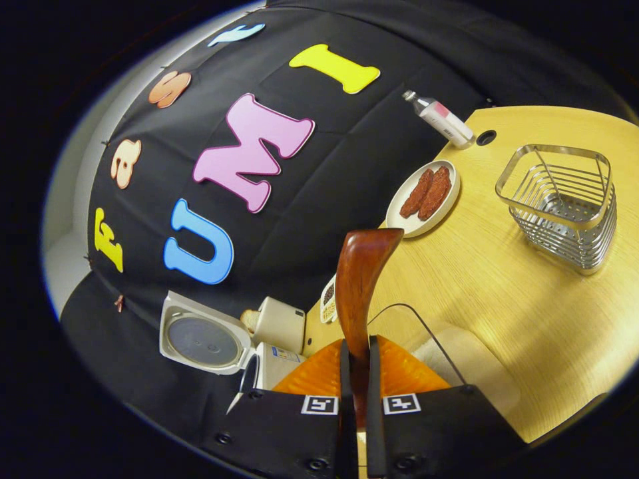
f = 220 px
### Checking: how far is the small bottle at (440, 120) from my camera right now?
31.9 cm.

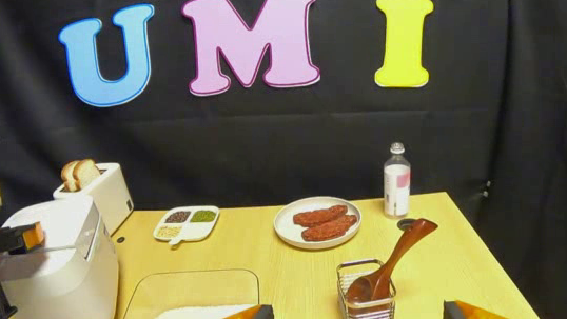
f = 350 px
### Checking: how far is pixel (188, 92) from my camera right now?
91.0 cm.

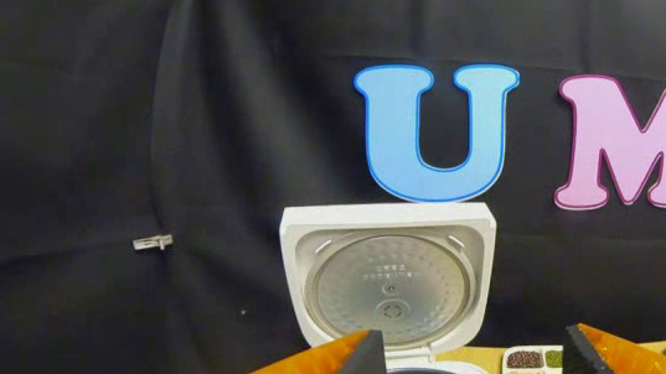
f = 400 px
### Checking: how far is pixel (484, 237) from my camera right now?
41.7 cm.

